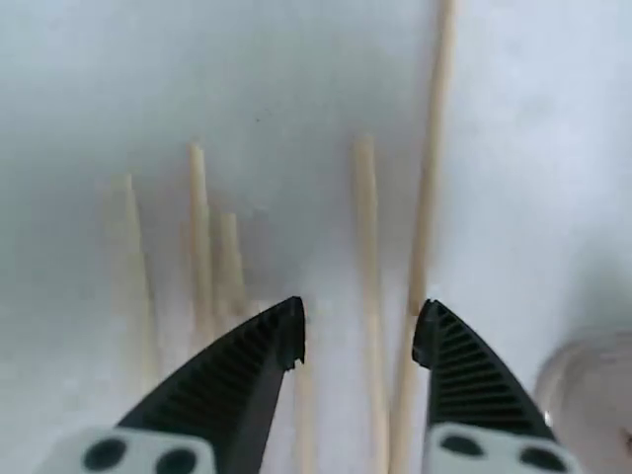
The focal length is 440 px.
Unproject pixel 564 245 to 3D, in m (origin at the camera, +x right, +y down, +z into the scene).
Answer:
(0.085, 0.003, 0.160)

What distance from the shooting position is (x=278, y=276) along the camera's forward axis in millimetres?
144

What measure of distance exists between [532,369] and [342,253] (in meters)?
0.09

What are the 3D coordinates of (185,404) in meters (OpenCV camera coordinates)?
(-0.028, 0.034, 0.090)

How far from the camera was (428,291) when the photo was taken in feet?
0.50

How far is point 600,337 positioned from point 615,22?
112 mm

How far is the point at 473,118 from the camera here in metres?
0.15

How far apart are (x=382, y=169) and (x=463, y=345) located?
6.3 cm

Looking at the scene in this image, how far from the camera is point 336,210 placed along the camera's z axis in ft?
0.47

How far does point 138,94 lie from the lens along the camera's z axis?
12.9 centimetres

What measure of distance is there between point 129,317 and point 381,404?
0.292 ft

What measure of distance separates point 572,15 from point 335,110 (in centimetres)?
8.7

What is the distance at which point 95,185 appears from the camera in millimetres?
131

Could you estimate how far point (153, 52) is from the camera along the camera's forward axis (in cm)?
12.8

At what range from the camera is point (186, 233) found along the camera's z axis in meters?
0.14

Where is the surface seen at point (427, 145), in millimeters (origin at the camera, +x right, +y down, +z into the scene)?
(33, -30, 147)

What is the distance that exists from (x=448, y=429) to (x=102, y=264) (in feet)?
0.35

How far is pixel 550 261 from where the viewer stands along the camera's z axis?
16.0cm
